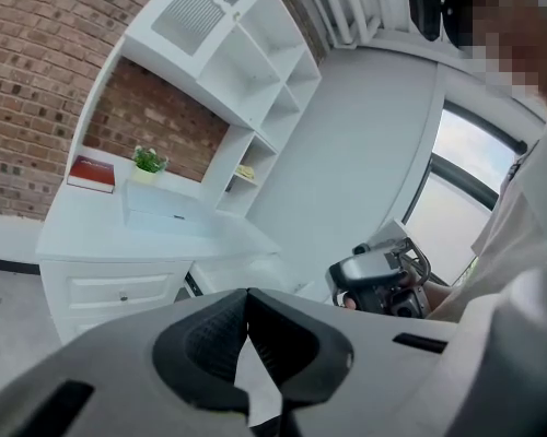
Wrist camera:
What's the camera's distance to the spot at pixel (327, 244)? (Unit: m)
=> 1.139 m
Please estimate how far the spot at pixel (254, 161) lies from the spot at pixel (155, 313). (Unit: m)
=> 1.160 m
Compared with the spot at pixel (242, 116), is the spot at pixel (188, 325) closer to the camera? Write 1 for yes and 0 for no.
=> 1
How much more distant from the viewpoint is the spot at pixel (254, 161) than the spot at pixel (155, 313)? (Unit: m)
=> 1.063 m
At what distance from the camera does the spot at pixel (208, 224) appear? (Unit: m)
=> 0.570 m
Tell me the distance from the viewpoint to the spot at pixel (344, 98). (Unit: m)
=> 1.154 m
